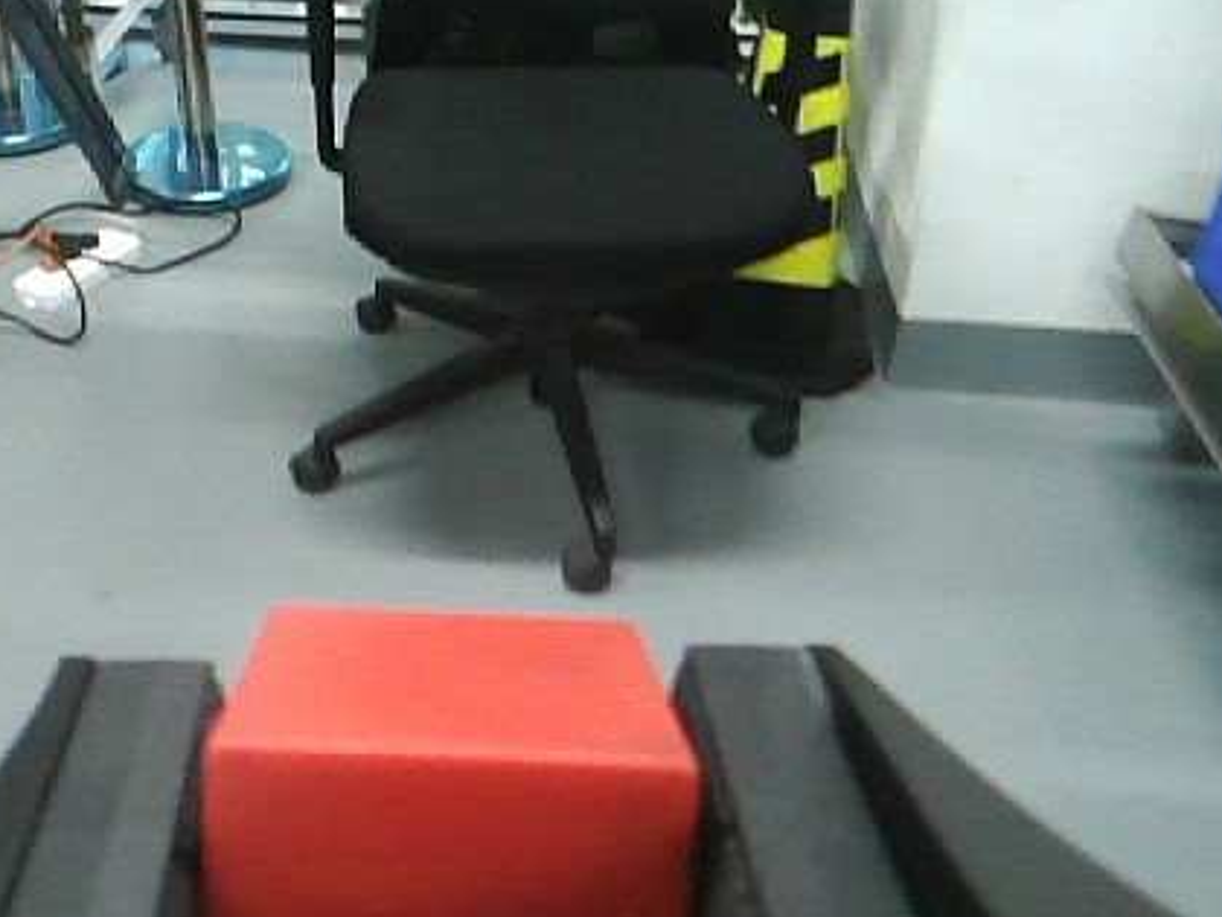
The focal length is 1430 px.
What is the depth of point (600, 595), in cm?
157.7
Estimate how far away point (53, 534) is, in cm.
167.1
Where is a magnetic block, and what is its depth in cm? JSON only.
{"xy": [452, 796], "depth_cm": 9.1}
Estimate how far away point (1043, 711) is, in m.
1.426
